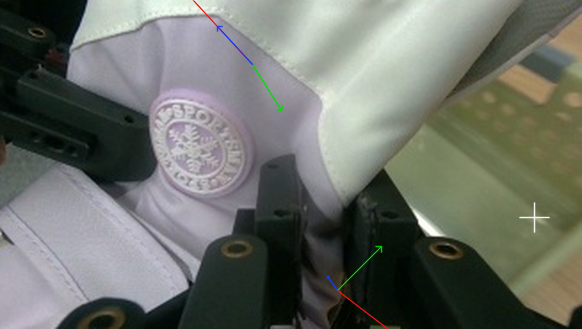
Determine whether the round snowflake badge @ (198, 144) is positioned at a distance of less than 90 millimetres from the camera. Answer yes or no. no
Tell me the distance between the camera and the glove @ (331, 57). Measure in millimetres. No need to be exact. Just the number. 85
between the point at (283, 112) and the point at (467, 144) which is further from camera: point at (467, 144)
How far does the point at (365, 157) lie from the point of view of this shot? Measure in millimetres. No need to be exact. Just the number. 87
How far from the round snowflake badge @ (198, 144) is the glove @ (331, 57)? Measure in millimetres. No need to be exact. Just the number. 46
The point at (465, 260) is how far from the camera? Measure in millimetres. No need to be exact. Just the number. 67
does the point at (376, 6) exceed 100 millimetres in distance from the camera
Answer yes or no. no
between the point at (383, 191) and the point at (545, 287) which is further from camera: point at (545, 287)
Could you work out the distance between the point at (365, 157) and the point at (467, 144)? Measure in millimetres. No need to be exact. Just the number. 230
